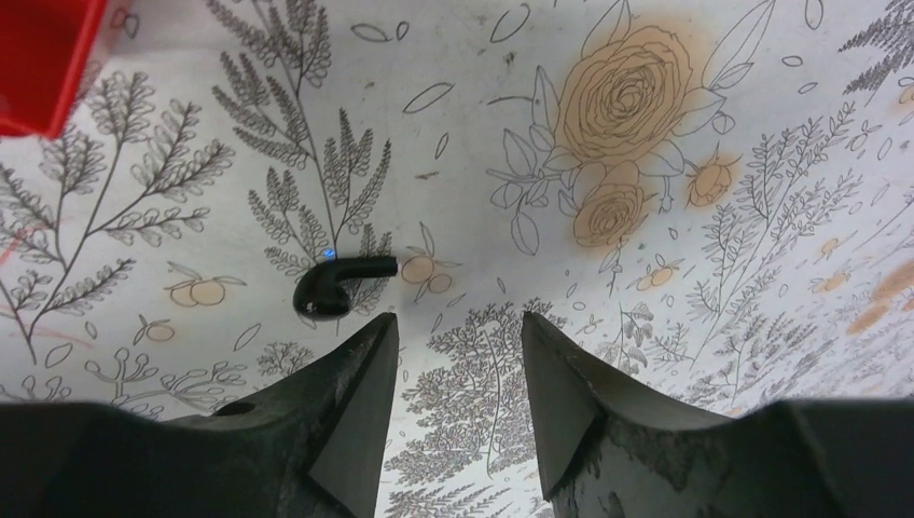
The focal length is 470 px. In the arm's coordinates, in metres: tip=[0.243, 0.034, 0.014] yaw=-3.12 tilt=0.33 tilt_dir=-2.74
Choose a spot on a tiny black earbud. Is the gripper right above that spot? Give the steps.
Tiny black earbud: at (318, 299)
Spot straight below the gripper: (447, 292)
Error right in the image ≈ -0.041 m
Error up in the image ≈ 0.012 m
Image right, in the arm's axes = (cos(yaw), sin(yaw)) = (cos(-3.12), sin(-3.12)) = (-1.000, -0.022)
Image up, in the arm's axes = (-sin(yaw), cos(yaw)) = (0.022, -1.000)
Move = error right * image right + error up * image up = -0.041 * (-1.000, -0.022) + 0.012 * (0.022, -1.000) = (0.041, -0.011) m
Goal = tip + move = (0.243, 0.034) + (0.041, -0.011) = (0.284, 0.023) m
Length of the move = sqrt(0.041^2 + (-0.011)^2) = 0.042 m
Lined up (within 0.02 m)? 0.042 >= 0.02, so no
